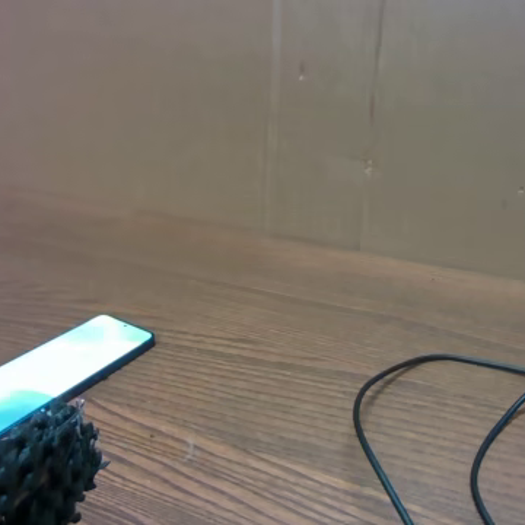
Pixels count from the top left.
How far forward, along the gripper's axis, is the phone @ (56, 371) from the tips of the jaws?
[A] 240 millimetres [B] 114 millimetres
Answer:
[A]
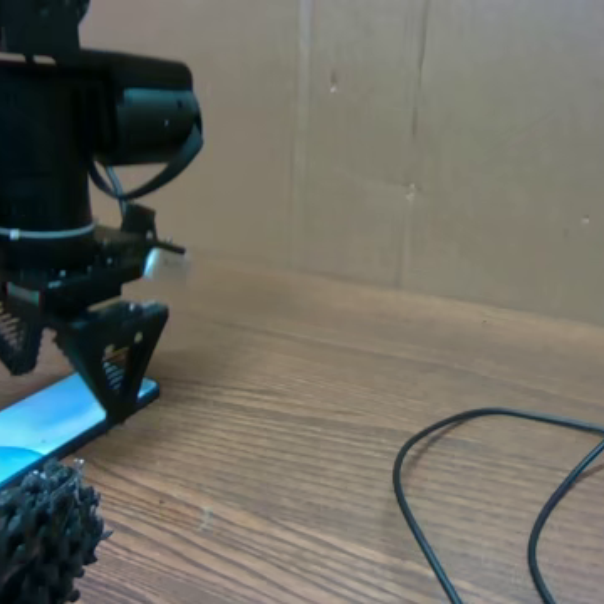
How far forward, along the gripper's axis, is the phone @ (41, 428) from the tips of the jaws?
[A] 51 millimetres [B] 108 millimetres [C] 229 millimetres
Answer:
[C]
